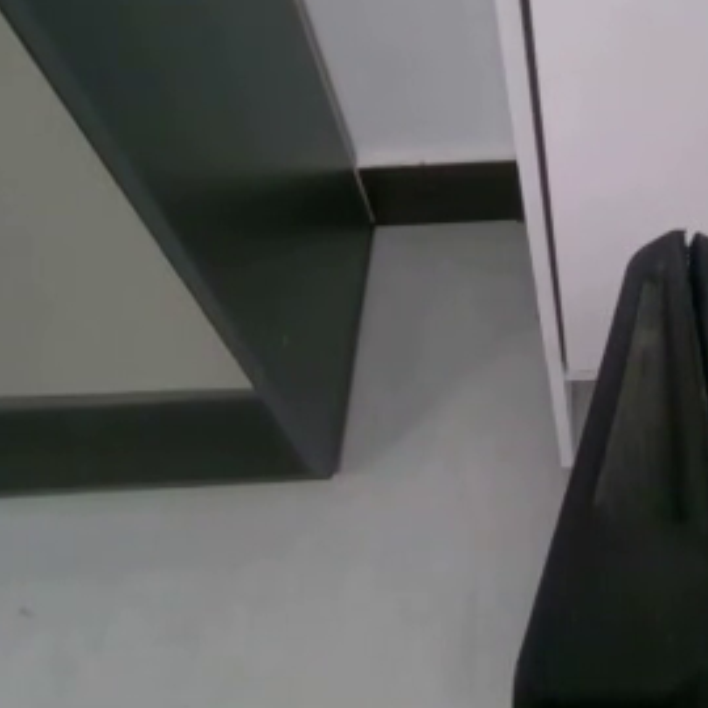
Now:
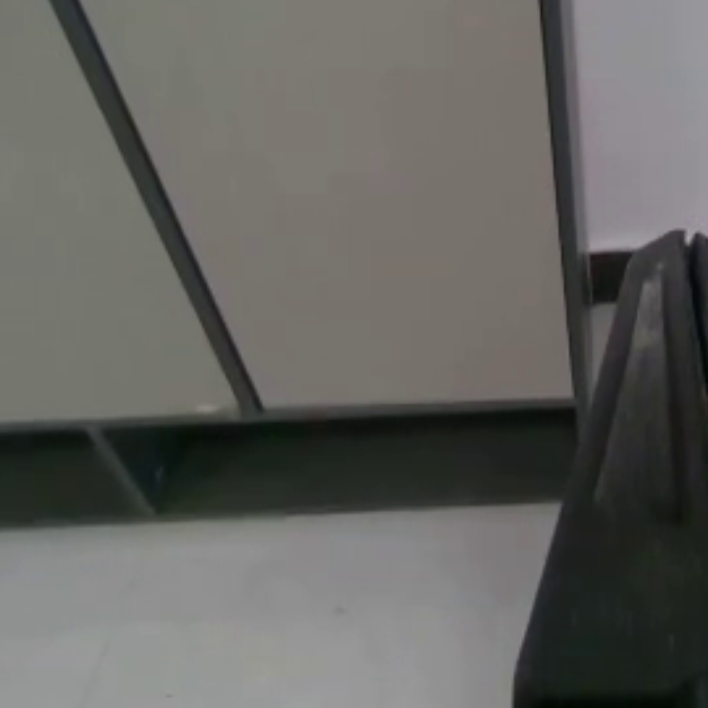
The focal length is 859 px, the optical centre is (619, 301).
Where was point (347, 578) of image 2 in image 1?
[36, 573]
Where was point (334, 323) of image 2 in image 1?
out of view
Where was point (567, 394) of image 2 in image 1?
[248, 384]
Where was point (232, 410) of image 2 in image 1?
out of view
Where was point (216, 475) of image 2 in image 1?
out of view
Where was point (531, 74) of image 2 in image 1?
out of view
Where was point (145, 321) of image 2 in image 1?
out of view
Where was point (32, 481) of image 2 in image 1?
out of view
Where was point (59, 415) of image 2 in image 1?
out of view
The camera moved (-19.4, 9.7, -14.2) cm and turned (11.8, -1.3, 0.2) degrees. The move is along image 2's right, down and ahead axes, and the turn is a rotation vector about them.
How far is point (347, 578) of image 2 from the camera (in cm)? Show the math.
In image 1: (36, 573)
Lens distortion: small
With the camera's turn undone = (36, 573) rotated by (-11.8, 1.3, -0.2) degrees = (13, 780)
Shift in x = 13 − 347 = -334 px
Pixels from centre = 13 − 619 = -606 px
Depth = (focal length × move right − pixels from centre × move ahead) ÷ shift = (859 × (-19.4) − (-606) × (-14.2)) ÷ (-334) = (-16664.6 − 8605.2) ÷ (-334) = -25269.8 ÷ (-334) = 75.7 cm
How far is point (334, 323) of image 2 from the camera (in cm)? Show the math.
In image 1: out of view, so can't triangulate
Estimated depth ≈ 63.2 cm
